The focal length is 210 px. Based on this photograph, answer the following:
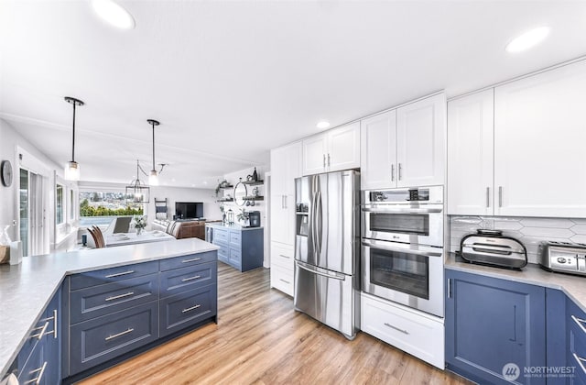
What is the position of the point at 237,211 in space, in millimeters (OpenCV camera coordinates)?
(-1526, 517, 5777)

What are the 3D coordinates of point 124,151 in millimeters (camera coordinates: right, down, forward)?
(-3005, -729, 3750)

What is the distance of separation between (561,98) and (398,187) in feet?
3.97

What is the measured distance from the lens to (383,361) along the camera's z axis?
6.13 feet

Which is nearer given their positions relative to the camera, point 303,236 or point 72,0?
point 72,0

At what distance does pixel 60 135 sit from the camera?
2.83 metres

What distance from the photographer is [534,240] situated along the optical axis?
1.75 metres

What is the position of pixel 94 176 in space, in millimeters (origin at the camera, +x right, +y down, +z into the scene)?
(-6333, -512, 6699)

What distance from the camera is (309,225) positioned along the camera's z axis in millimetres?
2557

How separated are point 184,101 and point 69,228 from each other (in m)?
7.87

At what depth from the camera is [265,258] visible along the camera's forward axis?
4.70 meters

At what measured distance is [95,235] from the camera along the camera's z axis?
130 inches

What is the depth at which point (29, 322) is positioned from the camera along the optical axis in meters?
0.94

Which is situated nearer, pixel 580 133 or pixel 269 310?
pixel 580 133

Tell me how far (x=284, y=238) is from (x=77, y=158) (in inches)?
179

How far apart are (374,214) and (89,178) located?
30.2ft

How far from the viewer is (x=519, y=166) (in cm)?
162

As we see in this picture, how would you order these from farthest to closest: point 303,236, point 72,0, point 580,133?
point 303,236 → point 580,133 → point 72,0

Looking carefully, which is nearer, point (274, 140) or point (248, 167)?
point (274, 140)

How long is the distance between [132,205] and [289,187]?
9.18 metres

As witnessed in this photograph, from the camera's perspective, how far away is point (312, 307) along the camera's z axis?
2.50 metres

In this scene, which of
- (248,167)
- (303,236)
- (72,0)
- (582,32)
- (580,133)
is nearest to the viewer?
(72,0)

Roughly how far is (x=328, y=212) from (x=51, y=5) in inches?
92.1
